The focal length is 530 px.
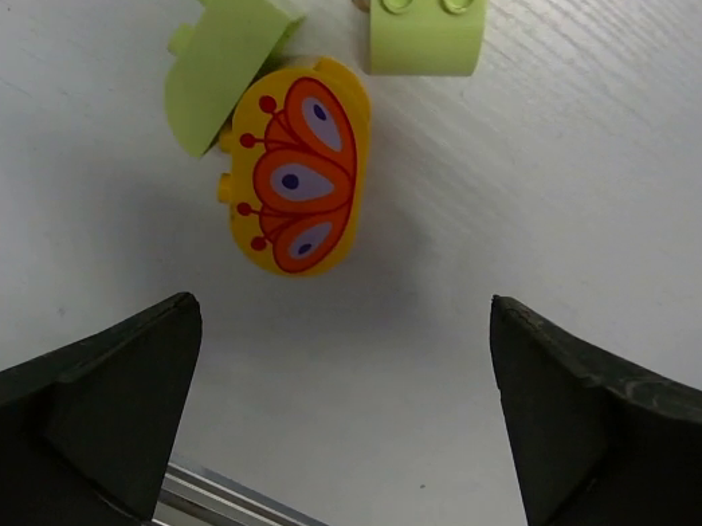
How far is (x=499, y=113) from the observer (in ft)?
0.558

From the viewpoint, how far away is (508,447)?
0.239m

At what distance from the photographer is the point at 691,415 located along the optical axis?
6.6 centimetres

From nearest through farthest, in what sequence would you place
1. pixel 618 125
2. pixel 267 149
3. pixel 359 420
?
pixel 267 149
pixel 618 125
pixel 359 420

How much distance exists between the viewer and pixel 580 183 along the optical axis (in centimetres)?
18.0

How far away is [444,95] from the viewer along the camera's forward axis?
0.169 meters

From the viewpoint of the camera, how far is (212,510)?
0.265 meters

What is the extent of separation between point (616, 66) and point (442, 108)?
56 mm

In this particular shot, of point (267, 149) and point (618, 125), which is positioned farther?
point (618, 125)

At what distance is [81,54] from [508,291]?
170 millimetres

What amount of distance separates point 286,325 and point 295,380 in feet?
0.093

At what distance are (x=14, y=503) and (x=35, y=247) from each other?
0.153 m

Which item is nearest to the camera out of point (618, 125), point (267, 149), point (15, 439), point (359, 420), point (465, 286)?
point (15, 439)

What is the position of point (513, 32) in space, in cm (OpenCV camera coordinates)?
(5.0, -7.1, 15.8)

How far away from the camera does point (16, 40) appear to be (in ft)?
0.545

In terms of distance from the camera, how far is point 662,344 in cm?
20.9

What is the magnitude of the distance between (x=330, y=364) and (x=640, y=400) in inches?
6.19

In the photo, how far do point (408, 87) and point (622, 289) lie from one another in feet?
0.368

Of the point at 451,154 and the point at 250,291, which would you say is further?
the point at 250,291

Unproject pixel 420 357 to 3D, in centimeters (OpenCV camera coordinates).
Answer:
(2.9, 3.9, 21.8)

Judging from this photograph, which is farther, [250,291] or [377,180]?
[250,291]

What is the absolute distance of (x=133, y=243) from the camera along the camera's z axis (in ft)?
0.652

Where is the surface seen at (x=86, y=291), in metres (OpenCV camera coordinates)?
(-0.104, 0.011, 0.210)
